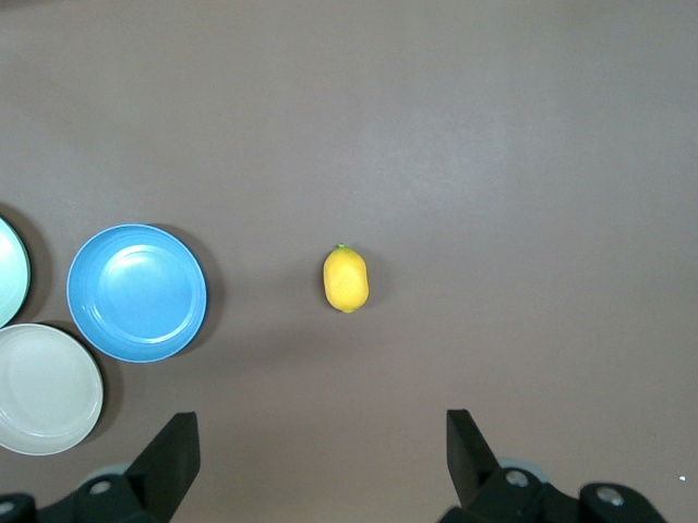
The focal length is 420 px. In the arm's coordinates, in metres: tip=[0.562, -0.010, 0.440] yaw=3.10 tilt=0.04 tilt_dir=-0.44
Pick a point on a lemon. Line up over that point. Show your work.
Lemon: pixel (345, 275)
Spot straight below the gripper: (352, 278)
Error right in the image ≈ -0.009 m
Error up in the image ≈ 0.006 m
Image right, in the arm's axes = (cos(yaw), sin(yaw)) = (cos(3.10), sin(3.10)) = (-0.999, 0.042)
Image up, in the arm's axes = (-sin(yaw), cos(yaw)) = (-0.042, -0.999)
Move = error right * image right + error up * image up = -0.009 * (-0.999, 0.042) + 0.006 * (-0.042, -0.999) = (0.009, -0.006) m
New position = tip + move = (0.562, -0.010) + (0.009, -0.006) = (0.571, -0.016) m
Length of the move = sqrt(0.009^2 + (-0.006)^2) = 0.011 m
Lined up to begin with (within 0.02 m)? 0.011 < 0.02, so yes
